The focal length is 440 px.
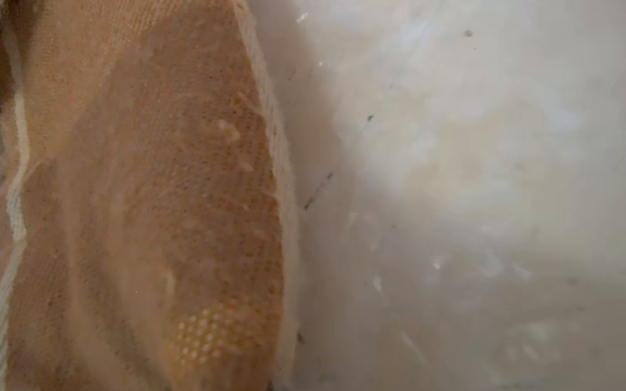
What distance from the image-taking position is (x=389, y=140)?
13.6 centimetres

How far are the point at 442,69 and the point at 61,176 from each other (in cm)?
13.9

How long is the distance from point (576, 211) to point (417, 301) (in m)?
0.04

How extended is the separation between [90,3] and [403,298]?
15.0 cm

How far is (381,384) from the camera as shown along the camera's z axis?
11.9 centimetres

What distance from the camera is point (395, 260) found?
12.6cm

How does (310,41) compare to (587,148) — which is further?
(310,41)

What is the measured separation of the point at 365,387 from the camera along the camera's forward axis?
0.12 metres

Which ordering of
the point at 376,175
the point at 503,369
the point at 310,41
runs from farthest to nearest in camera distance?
the point at 310,41 > the point at 376,175 > the point at 503,369

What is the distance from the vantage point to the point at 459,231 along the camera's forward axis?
12.2 cm

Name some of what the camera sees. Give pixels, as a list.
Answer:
- brown scarf (130, 181)

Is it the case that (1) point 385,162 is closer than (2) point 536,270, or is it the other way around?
(2) point 536,270

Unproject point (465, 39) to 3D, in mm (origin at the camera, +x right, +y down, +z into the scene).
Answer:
(42, -42, 135)

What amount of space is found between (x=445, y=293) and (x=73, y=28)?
16.3 cm

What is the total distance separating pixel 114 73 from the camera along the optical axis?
0.439ft

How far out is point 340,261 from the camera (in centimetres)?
13.2

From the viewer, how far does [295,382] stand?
128 millimetres

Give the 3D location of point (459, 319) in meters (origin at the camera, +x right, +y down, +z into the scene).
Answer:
(0.033, 0.027, 0.116)
